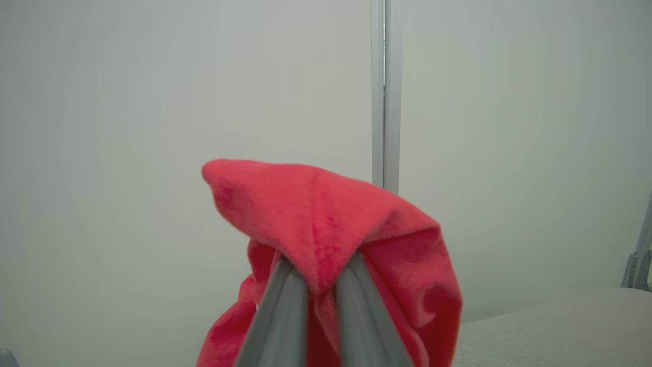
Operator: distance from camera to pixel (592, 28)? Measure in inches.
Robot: 25.8 in.
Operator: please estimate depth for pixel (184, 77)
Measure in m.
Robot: 0.491 m.
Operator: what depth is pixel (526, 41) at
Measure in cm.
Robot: 62.7 cm.
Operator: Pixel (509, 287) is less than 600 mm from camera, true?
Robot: No.
